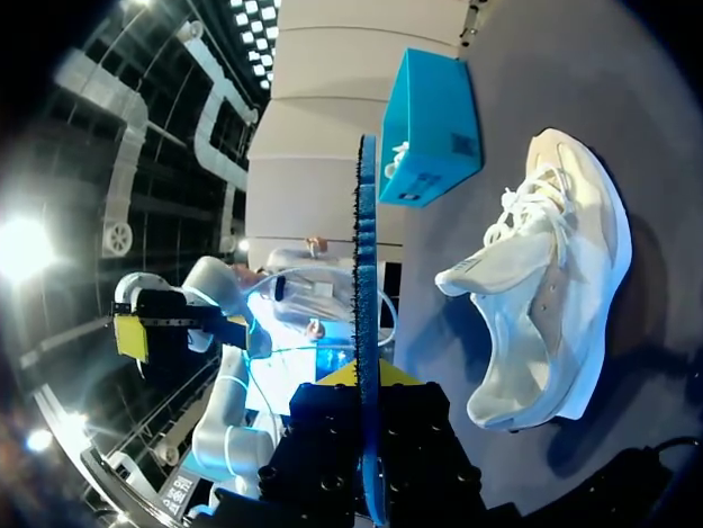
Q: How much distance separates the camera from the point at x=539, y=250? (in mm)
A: Depth: 118 millimetres.
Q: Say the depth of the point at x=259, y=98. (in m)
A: Roughly 5.118 metres.
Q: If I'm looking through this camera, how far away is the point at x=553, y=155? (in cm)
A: Around 13.2 centimetres.
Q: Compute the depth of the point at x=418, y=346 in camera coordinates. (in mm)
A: Maybe 653 millimetres.
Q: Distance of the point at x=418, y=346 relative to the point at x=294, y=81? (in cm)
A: Looks like 242.0 centimetres.
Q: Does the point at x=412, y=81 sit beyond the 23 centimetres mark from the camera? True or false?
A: True.
